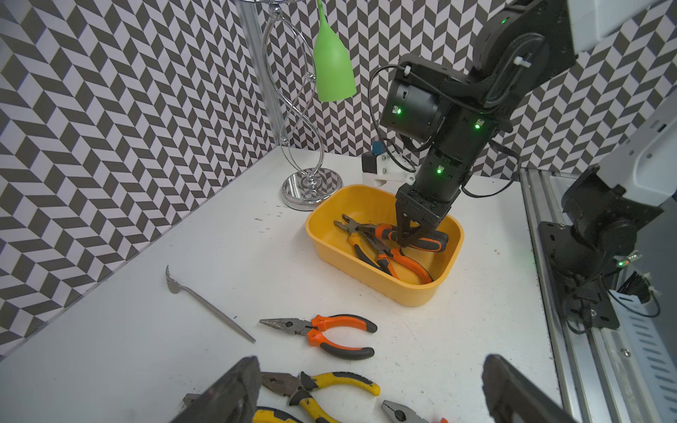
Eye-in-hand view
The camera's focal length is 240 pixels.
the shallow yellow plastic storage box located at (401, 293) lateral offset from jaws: Right: 5.9 cm
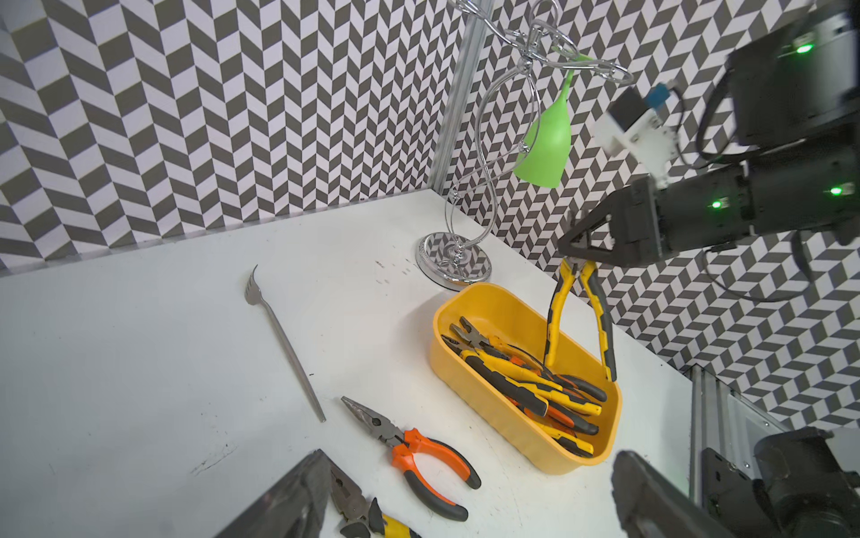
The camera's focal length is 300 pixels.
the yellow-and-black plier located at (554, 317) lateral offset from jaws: Right: 11.8 cm
